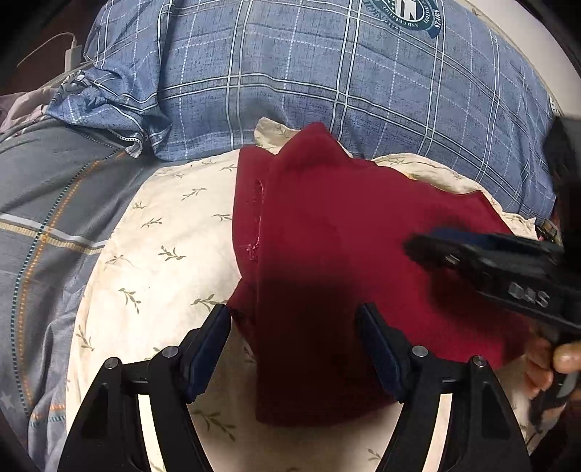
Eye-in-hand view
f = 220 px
Given point x=191, y=223 and point x=149, y=98, return the one closer to the camera.
=> Point x=191, y=223.
Need to know the nearer one: point x=230, y=192 or the cream leaf-print cloth at x=156, y=254. It may not be in the frame, in which case answer NOT_FOUND.
=> The cream leaf-print cloth at x=156, y=254.
Relative to the camera, is point x=350, y=389 nearer than point x=175, y=242? Answer yes or no.
=> Yes.
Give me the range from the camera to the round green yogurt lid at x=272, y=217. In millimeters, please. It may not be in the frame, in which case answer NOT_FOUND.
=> NOT_FOUND
